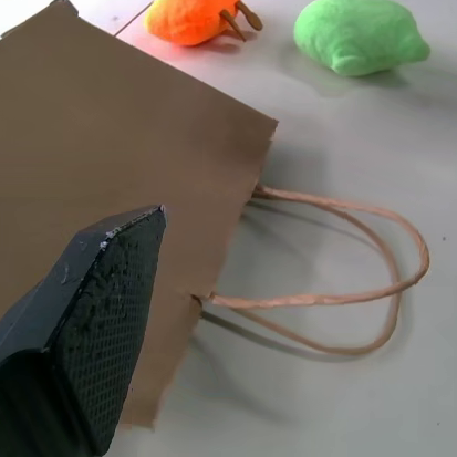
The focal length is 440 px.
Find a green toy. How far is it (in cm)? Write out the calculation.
Position in the image: (357, 35)
Opposite edges: (294, 35), (419, 35)
Apparent span = 419 - 294 = 125 px
True span ≈ 9.7 cm
Depth = focal length · true span / apparent span = 440 · 9.7 / 125 = 34.1 cm
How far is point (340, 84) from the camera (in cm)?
34.8
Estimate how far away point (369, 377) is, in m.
0.190
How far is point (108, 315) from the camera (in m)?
0.070
